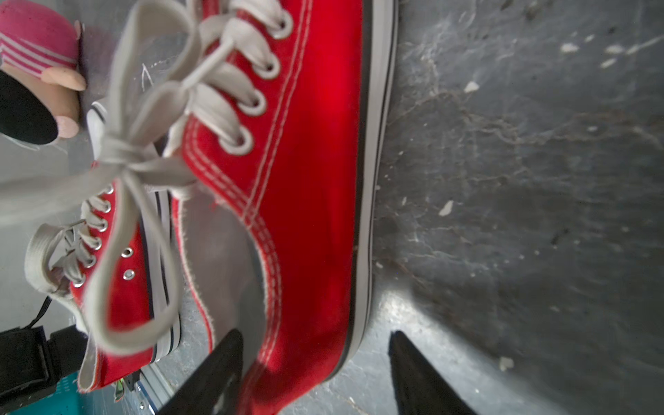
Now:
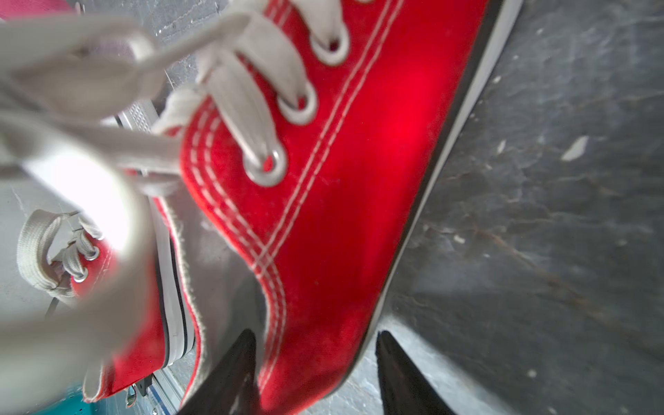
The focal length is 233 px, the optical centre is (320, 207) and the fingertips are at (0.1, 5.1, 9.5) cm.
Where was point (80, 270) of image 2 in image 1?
[78, 276]
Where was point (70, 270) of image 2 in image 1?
[70, 276]
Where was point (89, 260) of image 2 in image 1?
[87, 268]
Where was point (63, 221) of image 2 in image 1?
[64, 233]
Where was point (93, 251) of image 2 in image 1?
[91, 259]
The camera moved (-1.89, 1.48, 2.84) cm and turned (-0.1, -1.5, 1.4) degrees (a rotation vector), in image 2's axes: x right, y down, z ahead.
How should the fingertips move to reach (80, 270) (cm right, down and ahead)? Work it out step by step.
In image 1: (78, 276)
Lens distortion: small
With the camera's turn undone = (78, 276) rotated by (0.1, 1.5, -1.4) degrees = (92, 279)
Shift in x = 92 − 80 = 12 px
Pixels from centre = 92 − 320 = -228 px
Depth = (focal length × move right − pixels from centre × move ahead) / shift = (233 × (-1.89) − (-228) × 2.84) / 12 = (-440.37 − (-647.52)) / 12 = 207.15 / 12 = 17.3 cm
Right of the camera ≈ -17.8 cm
Down from the camera ≈ 4.4 cm
From the fingertips = (right, down, depth) − fingertips = (-17.8, 4.4, 17.3) − (0.1, 5.1, 9.5) = (-17.9, -0.7, 7.8) cm
Would the fingertips close on that exact spot? no
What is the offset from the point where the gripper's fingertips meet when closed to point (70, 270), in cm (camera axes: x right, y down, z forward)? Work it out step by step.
In image 1: (70, 276)
Lens distortion: small, but non-square pixels can throw off triangulation
Depth ≈ 16.9 cm
Right of the camera ≈ -18.1 cm
Down from the camera ≈ 4.3 cm
From the fingertips = (right, down, depth) − fingertips = (-18.1, 4.3, 16.9) − (0.1, 5.1, 9.5) = (-18.2, -0.8, 7.4) cm
Would the fingertips close on that exact spot? no
